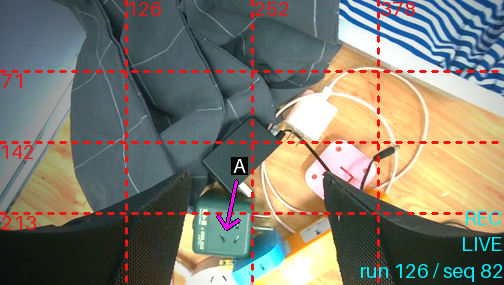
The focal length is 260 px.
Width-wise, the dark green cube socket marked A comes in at 5.7 centimeters.
